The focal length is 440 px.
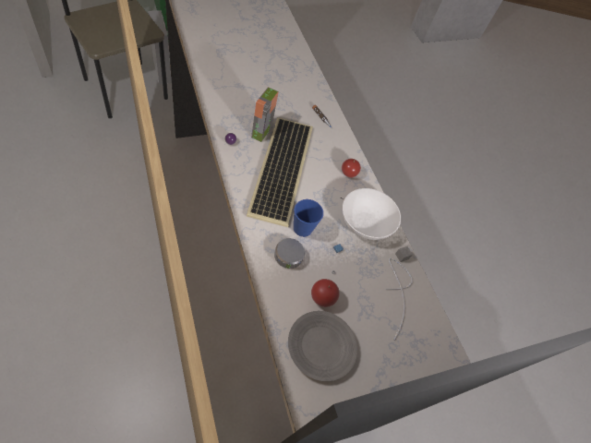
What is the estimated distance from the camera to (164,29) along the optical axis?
2592 mm

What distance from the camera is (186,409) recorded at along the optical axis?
1.837 metres

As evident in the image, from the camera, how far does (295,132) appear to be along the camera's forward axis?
1.518 meters

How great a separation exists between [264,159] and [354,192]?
1.023 feet

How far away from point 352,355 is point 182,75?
174.9cm

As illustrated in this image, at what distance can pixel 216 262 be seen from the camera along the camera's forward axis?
223.1 cm

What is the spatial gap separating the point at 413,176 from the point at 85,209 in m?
1.944

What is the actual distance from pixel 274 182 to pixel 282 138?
0.627 feet

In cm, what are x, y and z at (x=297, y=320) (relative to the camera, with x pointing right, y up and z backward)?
(0.6, -26.0, -114.9)

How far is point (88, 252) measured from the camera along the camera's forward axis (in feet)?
6.988

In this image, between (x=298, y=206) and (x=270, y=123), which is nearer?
(x=298, y=206)

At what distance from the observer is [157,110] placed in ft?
8.940

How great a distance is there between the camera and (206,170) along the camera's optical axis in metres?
2.538

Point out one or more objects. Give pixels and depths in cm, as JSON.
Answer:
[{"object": "plate", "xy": [322, 345], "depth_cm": 114.1}, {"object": "can", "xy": [289, 253], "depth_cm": 123.4}, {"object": "box", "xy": [264, 113], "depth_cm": 138.1}, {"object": "bowl", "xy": [370, 213], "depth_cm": 140.0}]

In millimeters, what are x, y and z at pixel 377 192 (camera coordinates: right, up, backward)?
(254, 91, -1386)

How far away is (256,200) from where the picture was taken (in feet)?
4.373

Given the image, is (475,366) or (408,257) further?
(408,257)

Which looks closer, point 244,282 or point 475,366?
point 475,366
